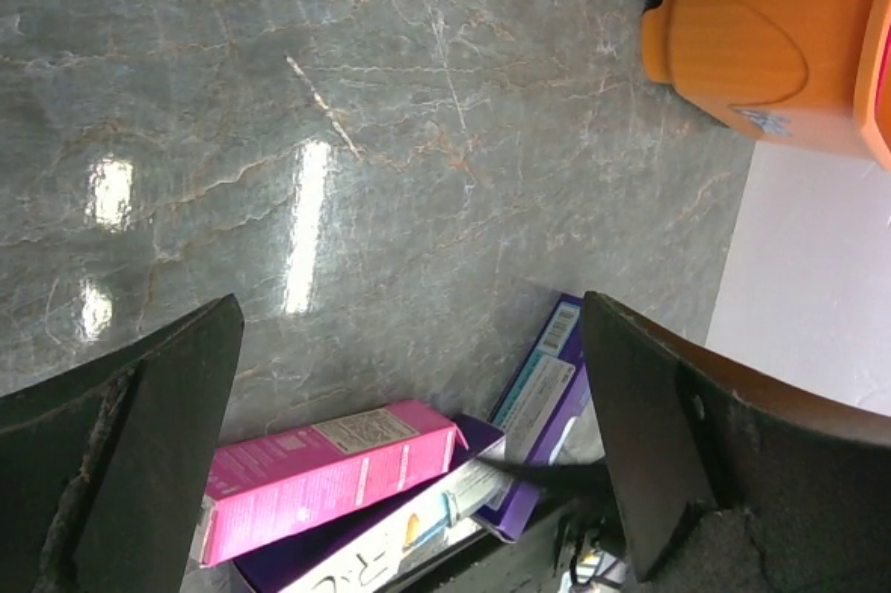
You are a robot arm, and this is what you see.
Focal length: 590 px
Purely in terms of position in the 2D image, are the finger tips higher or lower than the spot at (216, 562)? higher
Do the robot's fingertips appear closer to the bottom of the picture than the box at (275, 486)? no
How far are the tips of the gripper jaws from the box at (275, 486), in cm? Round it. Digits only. 16
